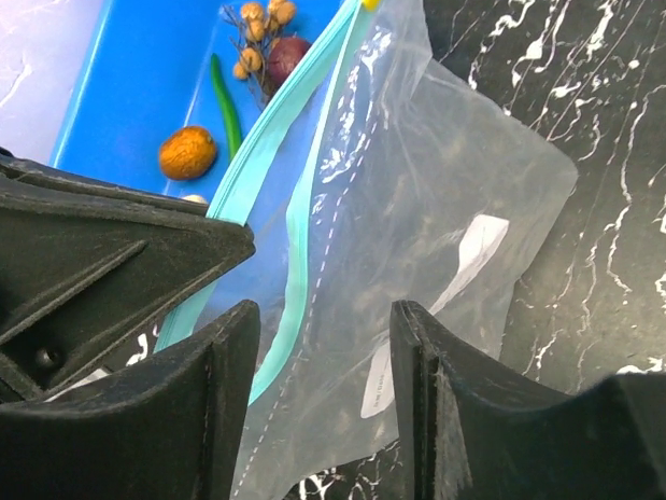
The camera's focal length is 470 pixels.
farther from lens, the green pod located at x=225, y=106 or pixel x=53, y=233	the green pod located at x=225, y=106
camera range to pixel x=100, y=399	7.6 centimeters
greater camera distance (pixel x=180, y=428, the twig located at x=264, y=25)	the twig located at x=264, y=25
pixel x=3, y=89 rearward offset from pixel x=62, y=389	34.7 centimeters
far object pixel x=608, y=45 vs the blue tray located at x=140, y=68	the blue tray located at x=140, y=68
